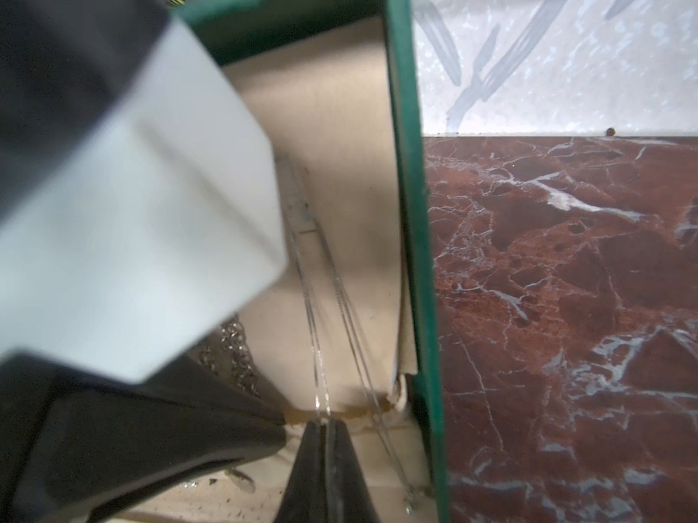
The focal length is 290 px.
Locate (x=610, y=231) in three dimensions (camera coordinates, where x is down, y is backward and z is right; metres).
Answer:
(-0.023, -0.258, 0.211)

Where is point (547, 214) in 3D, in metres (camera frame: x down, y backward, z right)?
(-0.039, -0.280, 0.176)

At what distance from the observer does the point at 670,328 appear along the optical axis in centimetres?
20.5

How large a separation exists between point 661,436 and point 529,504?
0.08m

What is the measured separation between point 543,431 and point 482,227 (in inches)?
6.31

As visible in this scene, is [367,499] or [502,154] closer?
[367,499]

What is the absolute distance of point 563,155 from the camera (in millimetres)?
324

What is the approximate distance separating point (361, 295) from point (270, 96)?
6.0cm

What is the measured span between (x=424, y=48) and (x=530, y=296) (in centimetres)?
30.5

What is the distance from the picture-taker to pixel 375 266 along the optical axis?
0.09m

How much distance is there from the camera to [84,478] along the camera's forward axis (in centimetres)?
5.7

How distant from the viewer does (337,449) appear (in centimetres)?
7.8

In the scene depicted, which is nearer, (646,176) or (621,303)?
(621,303)

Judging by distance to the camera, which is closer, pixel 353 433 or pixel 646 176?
pixel 353 433

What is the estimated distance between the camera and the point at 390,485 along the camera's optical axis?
0.366 ft

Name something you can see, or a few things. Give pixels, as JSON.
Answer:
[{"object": "thin chain", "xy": [313, 339]}]

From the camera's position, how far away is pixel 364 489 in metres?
0.07

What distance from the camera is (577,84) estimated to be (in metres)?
0.34
